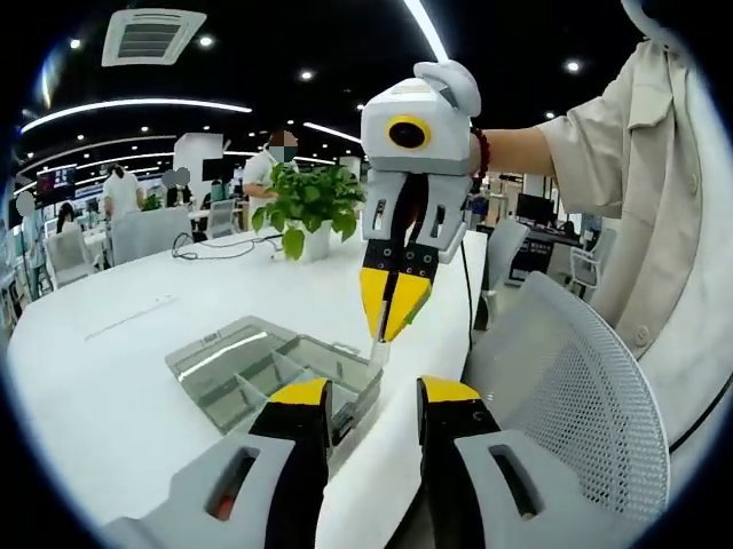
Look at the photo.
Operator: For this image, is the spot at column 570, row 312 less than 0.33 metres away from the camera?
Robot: yes
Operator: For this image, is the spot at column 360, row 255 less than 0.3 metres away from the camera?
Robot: no
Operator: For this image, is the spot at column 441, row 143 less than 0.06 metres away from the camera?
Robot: no
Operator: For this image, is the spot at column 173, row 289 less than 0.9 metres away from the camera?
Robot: yes
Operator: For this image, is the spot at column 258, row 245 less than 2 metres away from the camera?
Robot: yes
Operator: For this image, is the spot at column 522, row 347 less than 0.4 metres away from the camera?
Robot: yes
